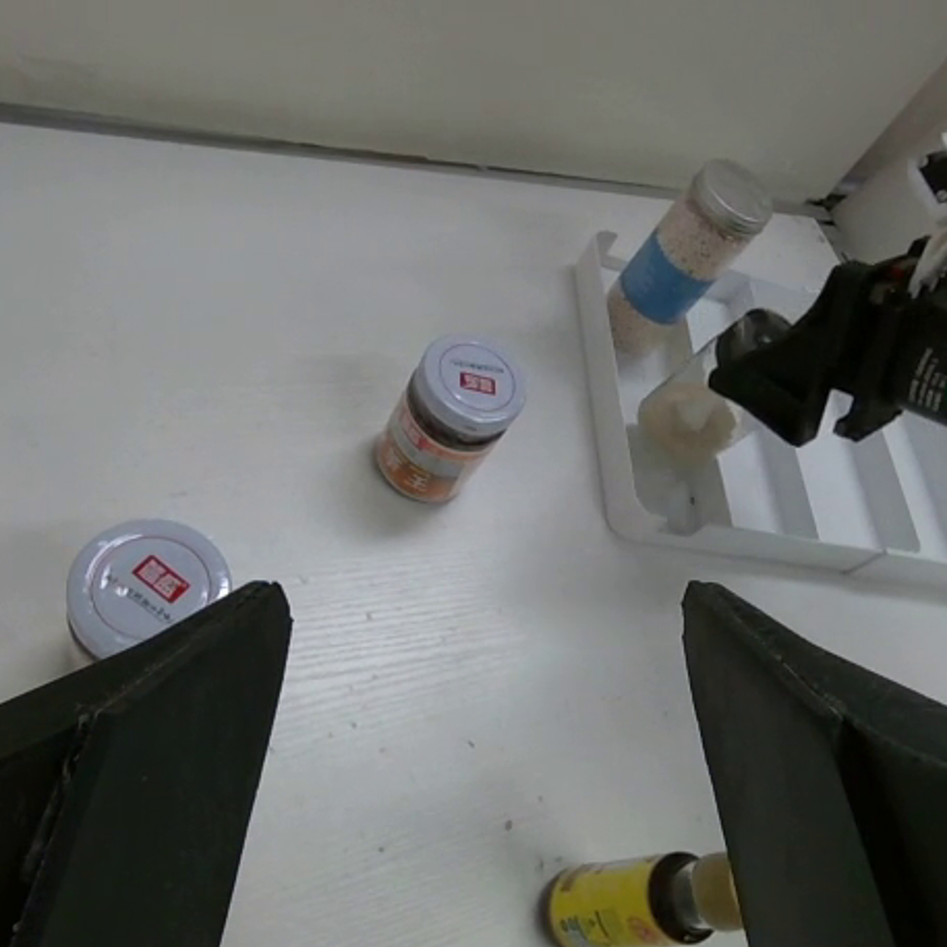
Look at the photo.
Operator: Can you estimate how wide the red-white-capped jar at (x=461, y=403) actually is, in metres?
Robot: 0.055 metres, roughly.
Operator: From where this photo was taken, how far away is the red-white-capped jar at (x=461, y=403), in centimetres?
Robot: It's 42.8 centimetres away.
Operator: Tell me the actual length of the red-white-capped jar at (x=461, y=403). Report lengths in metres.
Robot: Somewhere around 0.103 metres.
